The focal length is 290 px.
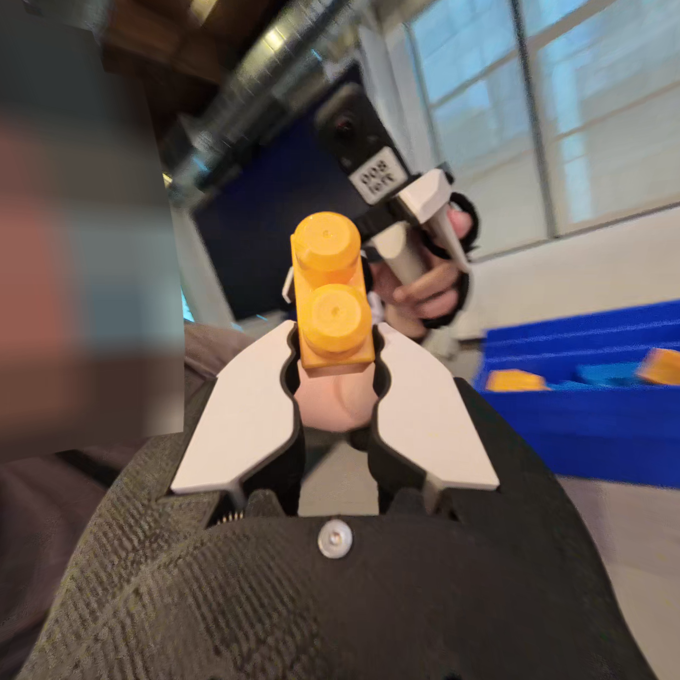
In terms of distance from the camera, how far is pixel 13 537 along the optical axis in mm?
241

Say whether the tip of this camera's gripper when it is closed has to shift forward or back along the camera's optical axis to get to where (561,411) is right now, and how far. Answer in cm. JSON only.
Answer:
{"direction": "forward", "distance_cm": 10.5}

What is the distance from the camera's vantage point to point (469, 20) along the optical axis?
7.016 ft

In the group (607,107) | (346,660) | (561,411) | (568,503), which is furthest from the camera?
(607,107)

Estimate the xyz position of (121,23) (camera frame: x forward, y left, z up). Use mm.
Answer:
(2095, 1603, 2321)

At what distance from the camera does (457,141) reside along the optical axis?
2.42m

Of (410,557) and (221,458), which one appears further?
(221,458)

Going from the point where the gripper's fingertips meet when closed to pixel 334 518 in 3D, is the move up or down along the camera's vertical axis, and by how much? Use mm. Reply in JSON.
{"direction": "down", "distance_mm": 40}

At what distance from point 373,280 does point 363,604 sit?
0.692 feet

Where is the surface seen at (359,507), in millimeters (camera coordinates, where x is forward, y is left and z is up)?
(326, -22, -192)

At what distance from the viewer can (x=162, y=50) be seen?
91.06 inches

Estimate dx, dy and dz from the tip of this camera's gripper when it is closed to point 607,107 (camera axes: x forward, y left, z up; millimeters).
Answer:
(1769, -1797, 1551)

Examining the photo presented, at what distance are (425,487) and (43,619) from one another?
0.38 meters

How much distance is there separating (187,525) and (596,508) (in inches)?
12.90

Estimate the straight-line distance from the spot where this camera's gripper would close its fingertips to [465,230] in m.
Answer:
0.12

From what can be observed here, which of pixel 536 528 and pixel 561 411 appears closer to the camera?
pixel 536 528

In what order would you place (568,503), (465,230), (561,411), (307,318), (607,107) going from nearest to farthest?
(568,503) < (307,318) < (465,230) < (561,411) < (607,107)

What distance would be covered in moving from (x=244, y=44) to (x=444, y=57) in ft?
6.38

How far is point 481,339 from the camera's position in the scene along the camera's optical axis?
107.00 inches

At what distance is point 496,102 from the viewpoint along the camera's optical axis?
86.89 inches

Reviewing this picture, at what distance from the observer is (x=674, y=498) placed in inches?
9.03

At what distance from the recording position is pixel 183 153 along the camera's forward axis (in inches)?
117.02

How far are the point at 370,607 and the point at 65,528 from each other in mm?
368

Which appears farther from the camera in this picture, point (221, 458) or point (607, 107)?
point (607, 107)

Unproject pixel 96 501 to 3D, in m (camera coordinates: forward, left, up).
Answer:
(0.288, 0.246, -0.163)

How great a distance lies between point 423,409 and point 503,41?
3189mm

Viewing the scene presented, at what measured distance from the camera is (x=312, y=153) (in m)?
1.51
